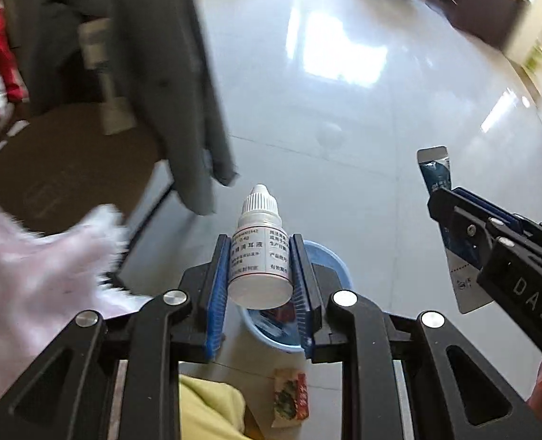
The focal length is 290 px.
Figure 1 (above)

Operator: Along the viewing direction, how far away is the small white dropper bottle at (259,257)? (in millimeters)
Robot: about 107 millimeters
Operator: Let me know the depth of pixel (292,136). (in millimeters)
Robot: about 1144 millimeters
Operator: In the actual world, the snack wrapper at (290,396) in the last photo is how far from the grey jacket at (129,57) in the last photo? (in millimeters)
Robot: about 857 millimeters
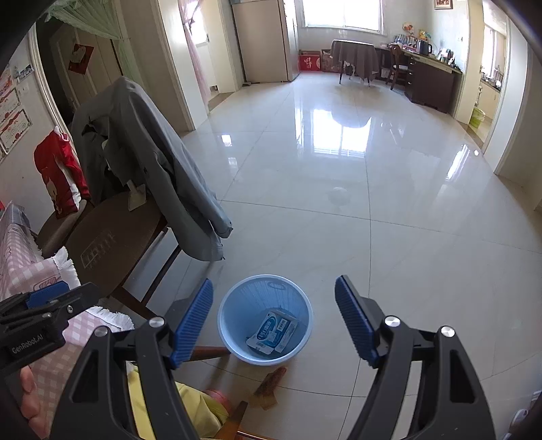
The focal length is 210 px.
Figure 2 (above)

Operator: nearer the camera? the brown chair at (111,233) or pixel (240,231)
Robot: the brown chair at (111,233)
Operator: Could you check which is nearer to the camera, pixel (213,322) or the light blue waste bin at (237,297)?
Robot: the light blue waste bin at (237,297)
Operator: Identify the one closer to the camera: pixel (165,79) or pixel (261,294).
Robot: pixel (261,294)
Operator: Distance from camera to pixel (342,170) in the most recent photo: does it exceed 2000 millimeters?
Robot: no
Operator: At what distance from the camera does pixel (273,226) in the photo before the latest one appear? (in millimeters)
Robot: about 118 millimeters
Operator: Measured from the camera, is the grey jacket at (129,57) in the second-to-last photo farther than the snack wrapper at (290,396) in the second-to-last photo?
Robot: no
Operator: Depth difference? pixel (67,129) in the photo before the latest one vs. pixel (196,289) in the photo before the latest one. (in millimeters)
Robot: about 457 millimeters
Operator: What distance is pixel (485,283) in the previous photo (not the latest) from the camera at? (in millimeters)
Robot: about 79 millimeters
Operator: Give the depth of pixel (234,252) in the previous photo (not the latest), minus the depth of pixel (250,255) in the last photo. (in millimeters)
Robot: -792 millimeters
